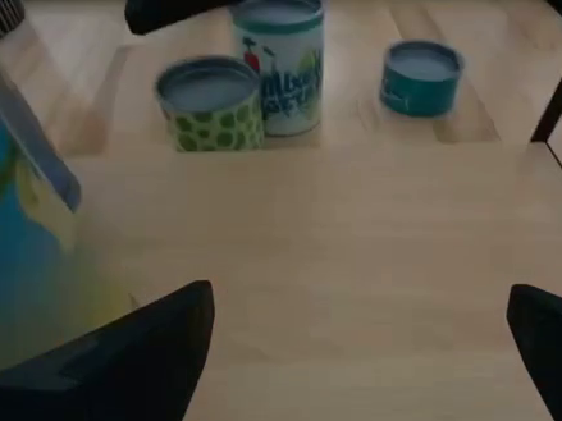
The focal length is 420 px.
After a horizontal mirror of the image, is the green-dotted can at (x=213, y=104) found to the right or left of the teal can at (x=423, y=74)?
right
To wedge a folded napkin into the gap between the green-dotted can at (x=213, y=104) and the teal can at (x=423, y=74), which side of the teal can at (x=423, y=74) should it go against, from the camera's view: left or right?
left
